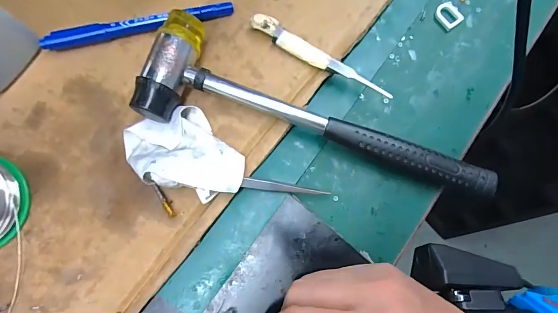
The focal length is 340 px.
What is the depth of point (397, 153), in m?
0.231
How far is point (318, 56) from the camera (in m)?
0.249
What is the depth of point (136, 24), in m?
0.245
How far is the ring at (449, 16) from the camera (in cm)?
27.3
